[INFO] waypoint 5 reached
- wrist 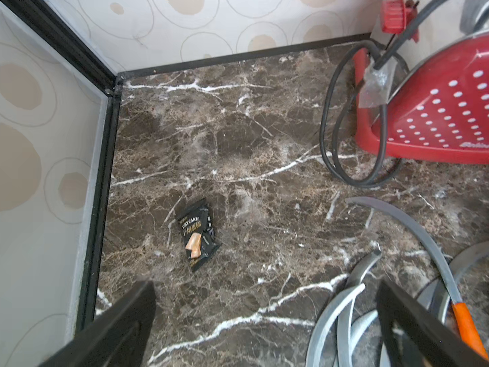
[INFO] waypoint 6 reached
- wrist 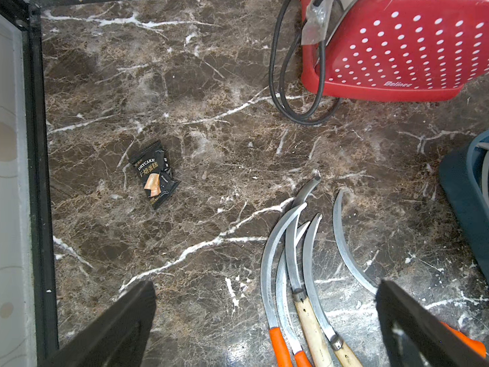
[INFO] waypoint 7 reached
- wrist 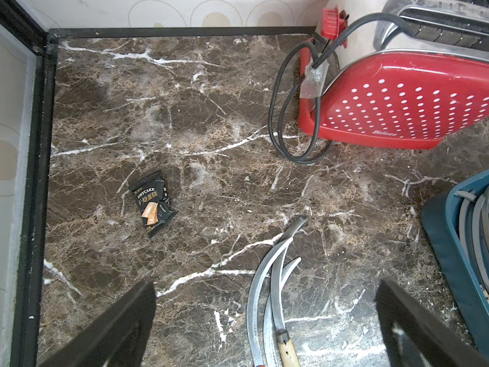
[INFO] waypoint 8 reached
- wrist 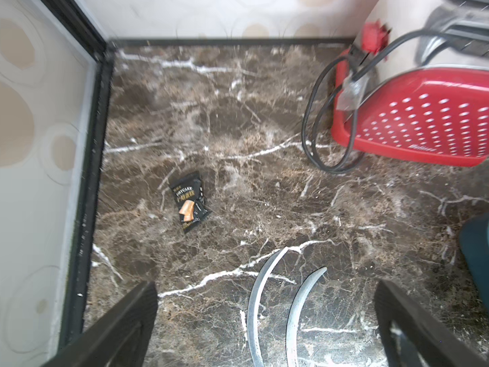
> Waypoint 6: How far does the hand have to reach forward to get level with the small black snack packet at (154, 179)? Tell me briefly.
21.2 centimeters forward.
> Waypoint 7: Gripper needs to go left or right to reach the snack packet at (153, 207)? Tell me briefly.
Should be left.
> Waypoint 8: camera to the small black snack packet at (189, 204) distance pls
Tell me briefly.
Roughly 35.1 centimeters.
